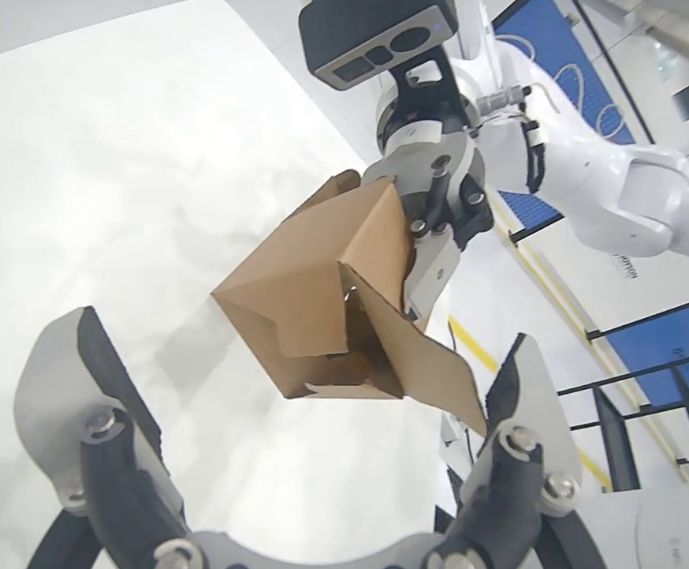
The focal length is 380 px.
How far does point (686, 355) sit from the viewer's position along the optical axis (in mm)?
3187

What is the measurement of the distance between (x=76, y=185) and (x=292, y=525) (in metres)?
0.316

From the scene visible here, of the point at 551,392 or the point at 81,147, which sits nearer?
the point at 551,392

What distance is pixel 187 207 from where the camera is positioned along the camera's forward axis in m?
0.347

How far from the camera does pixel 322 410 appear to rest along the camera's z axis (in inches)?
14.33

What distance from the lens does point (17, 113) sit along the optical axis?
0.265 m

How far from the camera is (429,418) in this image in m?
0.499

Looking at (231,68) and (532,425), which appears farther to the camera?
(231,68)

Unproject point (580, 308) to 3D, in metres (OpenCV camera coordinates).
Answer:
(2.124, 0.220, 3.464)

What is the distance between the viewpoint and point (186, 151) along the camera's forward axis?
37.7 centimetres

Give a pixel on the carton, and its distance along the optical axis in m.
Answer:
(311,289), 0.166 m

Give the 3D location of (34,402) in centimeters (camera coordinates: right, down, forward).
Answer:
(-6.6, 2.5, 7.2)

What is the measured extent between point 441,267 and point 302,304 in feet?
0.251

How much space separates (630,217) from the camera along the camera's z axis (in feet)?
1.328

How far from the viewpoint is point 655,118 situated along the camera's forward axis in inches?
165.89

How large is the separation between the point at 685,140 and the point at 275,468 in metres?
5.499

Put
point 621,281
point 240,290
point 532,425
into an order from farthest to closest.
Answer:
point 621,281, point 240,290, point 532,425

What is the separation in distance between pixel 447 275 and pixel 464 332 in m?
1.979
